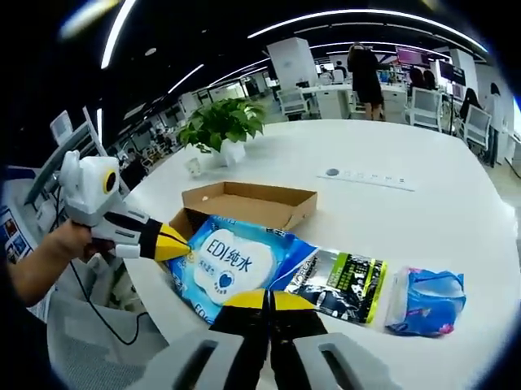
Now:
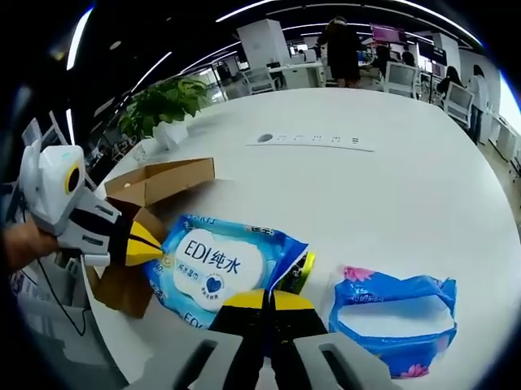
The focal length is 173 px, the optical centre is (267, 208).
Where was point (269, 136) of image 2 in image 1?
[335, 170]
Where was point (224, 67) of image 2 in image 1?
[252, 83]
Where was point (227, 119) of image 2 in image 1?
[284, 144]
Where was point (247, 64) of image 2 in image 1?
[278, 82]
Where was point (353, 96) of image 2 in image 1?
[392, 131]
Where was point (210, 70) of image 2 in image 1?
[238, 84]
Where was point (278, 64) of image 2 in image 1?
[307, 84]
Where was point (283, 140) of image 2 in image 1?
[348, 177]
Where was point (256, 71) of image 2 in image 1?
[288, 91]
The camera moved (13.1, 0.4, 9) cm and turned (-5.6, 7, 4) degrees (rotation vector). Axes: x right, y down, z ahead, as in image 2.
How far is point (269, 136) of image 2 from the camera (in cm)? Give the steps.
Same point in image 1: (335, 170)
Lens distortion: too large to triangulate
Depth by eye ≈ 40.6 cm
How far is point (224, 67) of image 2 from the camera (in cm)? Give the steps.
Same point in image 1: (252, 83)
Lens distortion: too large to triangulate
Depth by eye ≈ 413.6 cm
